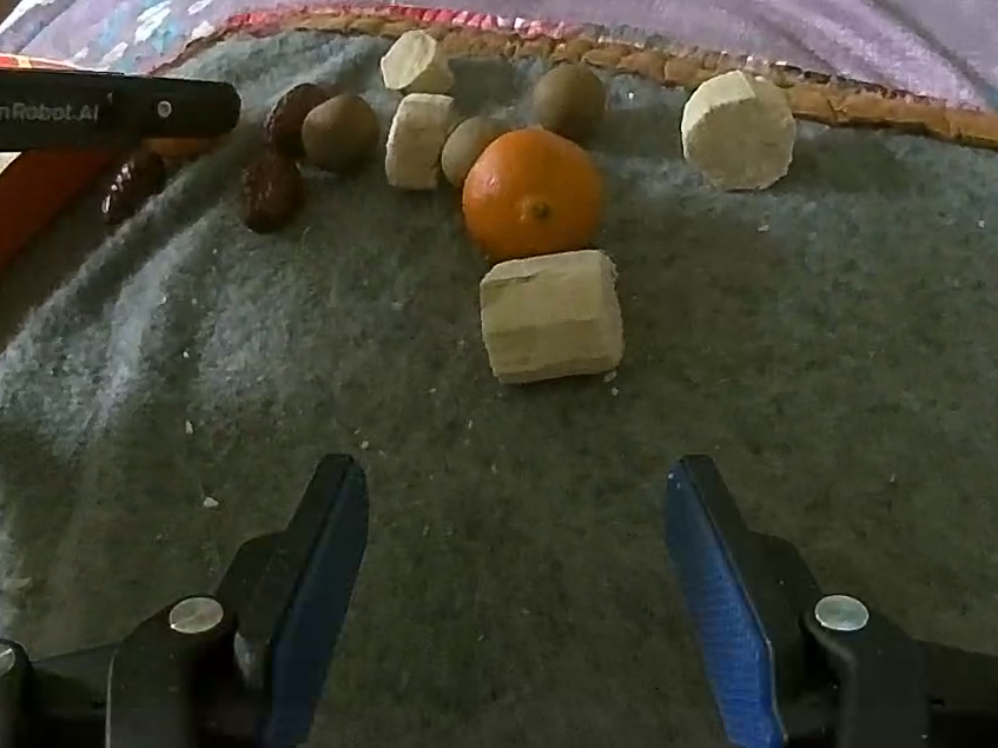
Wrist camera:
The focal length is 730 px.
Query: Could you check if the brown fruit at 337,131 is to the left or right of the pale cut cylinder at 547,311 in this image?
Result: left
Query: Looking at the picture, would you say the brown fruit at 337,131 is left or right of the bigger orange at 534,190?
Result: left
Query: Given a 50 mm finger opening, is the pale cut cylinder at 547,311 narrow enough? Return a boolean.
Result: true
Query: Compared to the brown fruit at 337,131, which way vertically is the pale cut cylinder at 547,311 in the image, down or up?
Result: down
Query: Toward the pale cut cylinder at 547,311, does the bigger orange at 534,190 need to move up or down in the image?
Result: down
